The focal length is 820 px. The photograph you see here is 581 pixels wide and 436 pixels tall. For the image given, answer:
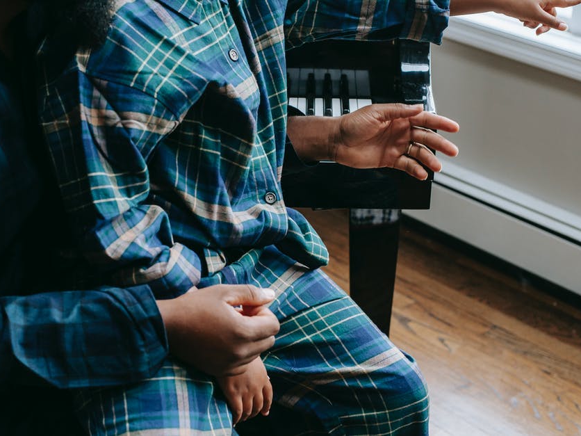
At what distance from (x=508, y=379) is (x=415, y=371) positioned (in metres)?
0.68

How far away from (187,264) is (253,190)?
0.50ft

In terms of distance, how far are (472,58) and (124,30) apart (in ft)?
3.97

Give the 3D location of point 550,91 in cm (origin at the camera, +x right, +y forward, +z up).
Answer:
(59, 185, 29)

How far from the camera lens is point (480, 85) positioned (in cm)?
199

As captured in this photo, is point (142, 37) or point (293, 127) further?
point (293, 127)

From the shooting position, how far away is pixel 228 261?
110 cm

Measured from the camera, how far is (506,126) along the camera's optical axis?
197 cm

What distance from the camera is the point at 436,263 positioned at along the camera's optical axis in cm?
212

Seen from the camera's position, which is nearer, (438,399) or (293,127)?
(293,127)

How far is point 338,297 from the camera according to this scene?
118 centimetres

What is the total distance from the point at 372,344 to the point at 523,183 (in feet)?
3.28

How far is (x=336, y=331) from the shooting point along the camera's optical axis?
1143mm

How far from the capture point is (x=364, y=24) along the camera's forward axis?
1287mm

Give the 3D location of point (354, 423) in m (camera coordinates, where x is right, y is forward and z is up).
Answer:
(0.09, 1.13, -0.28)

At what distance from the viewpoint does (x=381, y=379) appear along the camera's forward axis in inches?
44.0

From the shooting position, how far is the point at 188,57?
1.01m

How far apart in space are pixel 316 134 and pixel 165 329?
17.2 inches

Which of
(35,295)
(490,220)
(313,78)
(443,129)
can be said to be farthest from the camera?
(490,220)

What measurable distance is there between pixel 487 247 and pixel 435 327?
305 mm

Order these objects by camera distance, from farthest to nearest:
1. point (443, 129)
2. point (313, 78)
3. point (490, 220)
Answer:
point (490, 220) → point (313, 78) → point (443, 129)

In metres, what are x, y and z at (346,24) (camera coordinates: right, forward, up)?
(0.09, 1.28, 0.30)
